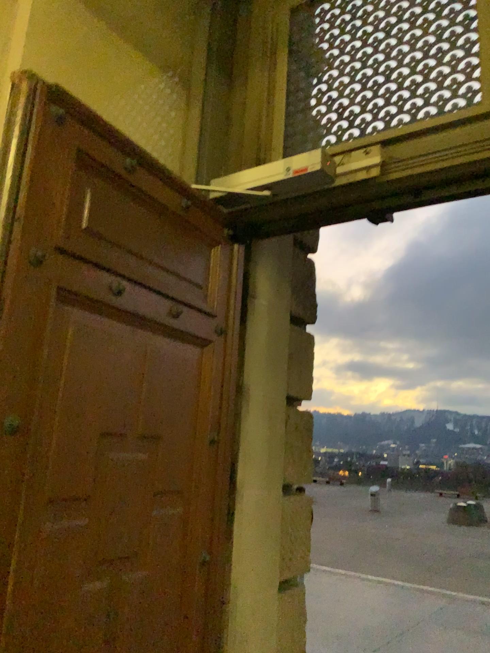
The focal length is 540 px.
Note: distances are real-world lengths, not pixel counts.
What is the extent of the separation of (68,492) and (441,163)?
193 centimetres

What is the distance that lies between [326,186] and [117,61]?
1291 mm

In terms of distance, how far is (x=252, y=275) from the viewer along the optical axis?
2.96 meters

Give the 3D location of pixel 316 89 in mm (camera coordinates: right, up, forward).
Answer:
(393, 1250, 2947)

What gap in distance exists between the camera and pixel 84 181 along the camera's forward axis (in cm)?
191

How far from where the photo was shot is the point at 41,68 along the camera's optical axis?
2.42m

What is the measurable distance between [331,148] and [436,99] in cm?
52

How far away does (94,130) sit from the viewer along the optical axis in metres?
1.94

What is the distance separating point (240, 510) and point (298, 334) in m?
1.15

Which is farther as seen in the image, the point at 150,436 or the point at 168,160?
the point at 168,160

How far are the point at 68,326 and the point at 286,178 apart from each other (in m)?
1.33

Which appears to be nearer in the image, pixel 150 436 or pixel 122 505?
pixel 122 505

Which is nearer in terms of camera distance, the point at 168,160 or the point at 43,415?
the point at 43,415

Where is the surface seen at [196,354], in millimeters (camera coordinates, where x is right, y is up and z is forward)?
(-218, -161, 2488)

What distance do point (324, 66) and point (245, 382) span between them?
1763mm

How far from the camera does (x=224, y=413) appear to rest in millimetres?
2646

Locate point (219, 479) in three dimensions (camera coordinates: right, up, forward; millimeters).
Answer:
(-116, -759, 2572)

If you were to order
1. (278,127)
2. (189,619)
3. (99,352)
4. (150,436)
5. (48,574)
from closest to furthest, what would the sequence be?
(48,574) → (99,352) → (150,436) → (189,619) → (278,127)

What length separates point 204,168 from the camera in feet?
10.1

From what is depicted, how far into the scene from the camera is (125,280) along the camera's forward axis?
2080mm

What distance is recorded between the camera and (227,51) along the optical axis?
3184 millimetres

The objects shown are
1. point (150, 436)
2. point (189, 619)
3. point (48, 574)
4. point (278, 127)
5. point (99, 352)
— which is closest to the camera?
point (48, 574)

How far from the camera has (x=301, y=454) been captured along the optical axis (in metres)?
3.28
